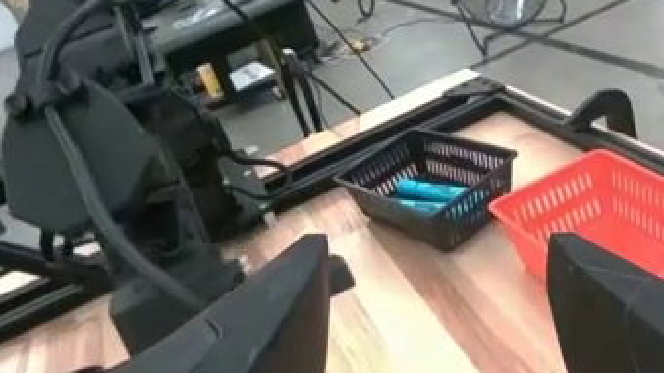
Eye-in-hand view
Operator: For this image, is point (x=570, y=30) less than 7700 millimetres away from the camera? Answer yes or no.
Robot: Yes
Operator: Given point (x=527, y=175) and point (x=558, y=305), return the one closer to the camera. Answer in a sentence.
Robot: Pretty sure it's point (x=558, y=305).
Operator: From the camera's viewpoint, is point (x=370, y=226) closer in than point (x=256, y=4)? Answer yes or no.
Robot: Yes
Operator: does point (x=99, y=44) exceed 200 millimetres in distance from the camera
Answer yes or no.
Robot: Yes
Operator: Not the pixel distance, the real one: how far is point (x=570, y=30) from point (x=99, y=44)? Roughly is fine. Tell me briefly.
Robot: Close to 3201 millimetres.
Operator: how about point (x=503, y=10), is it farther than 6000 millimetres from the camera
Answer yes or no.
Robot: No
